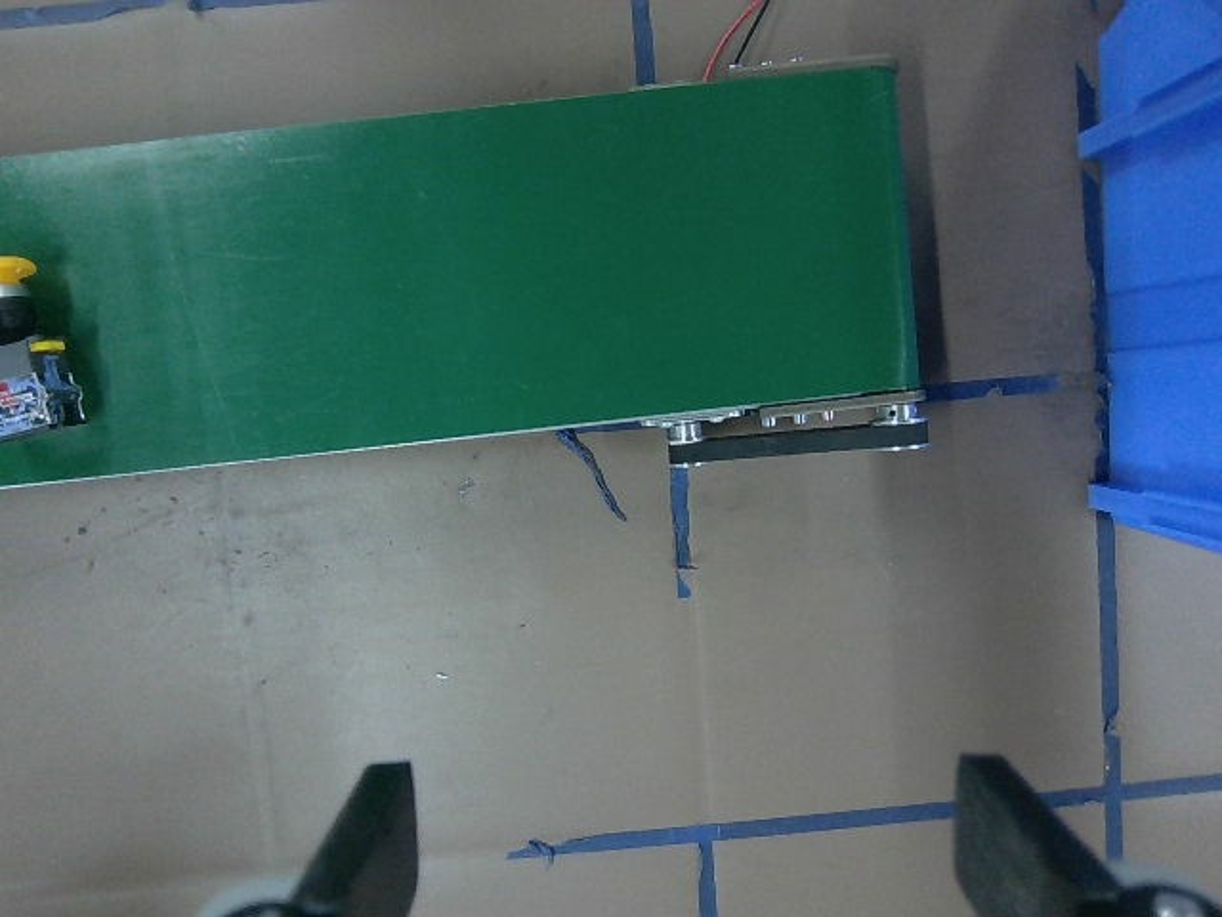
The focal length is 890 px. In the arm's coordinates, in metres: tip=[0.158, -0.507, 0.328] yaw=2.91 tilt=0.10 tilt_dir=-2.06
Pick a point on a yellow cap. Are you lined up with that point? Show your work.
Yellow cap: pixel (14, 268)
Going straight down, the gripper lands at: (624, 552)
Offset right in the image ≈ -0.276 m
Offset up in the image ≈ 0.148 m
Image right, in the arm's axes = (cos(yaw), sin(yaw)) = (cos(2.91), sin(2.91)) = (-0.973, 0.230)
Image up, in the arm's axes = (-sin(yaw), cos(yaw)) = (-0.230, -0.973)
Move = offset right * image right + offset up * image up = -0.276 * (-0.973, 0.230) + 0.148 * (-0.230, -0.973) = (0.235, -0.207) m
New position = tip + move = (0.158, -0.507) + (0.235, -0.207) = (0.393, -0.714) m
Distance to move = sqrt(0.235^2 + (-0.207)^2) = 0.313 m
Lined up (within 0.02 m)? 0.313 >= 0.02, so no
